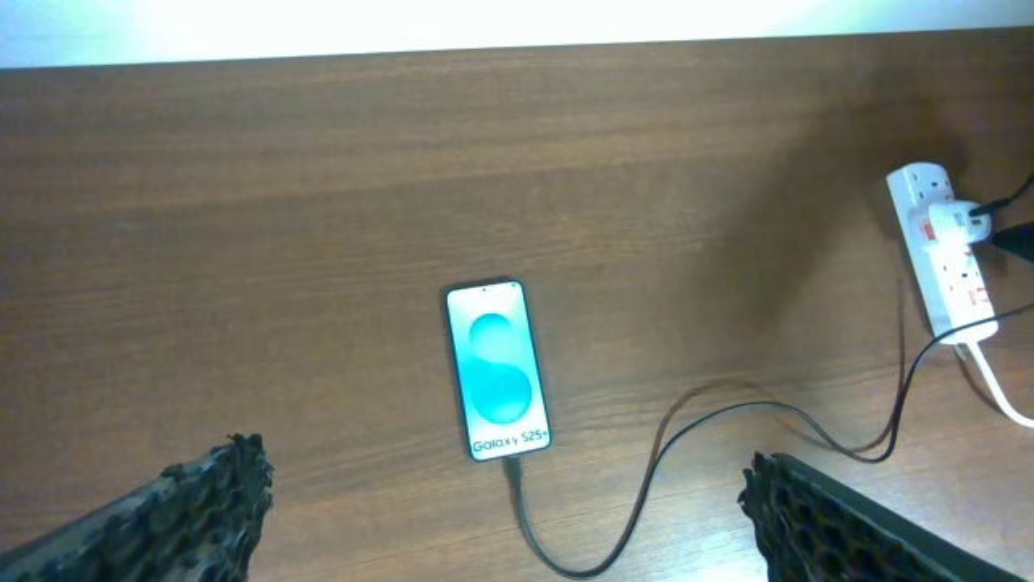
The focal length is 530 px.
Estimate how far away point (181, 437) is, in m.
0.437
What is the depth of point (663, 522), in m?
0.488
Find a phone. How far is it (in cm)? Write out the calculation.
Pixel: (487, 307)
Edge pixels: (481, 284), (512, 453)
Apparent size = √((512 - 481)² + (453 - 284)²) = 172 px
True size ≈ 15.8 cm
Depth = focal length · true size / apparent size = 530 · 15.8 / 172 = 48.7 cm
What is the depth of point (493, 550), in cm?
45.8
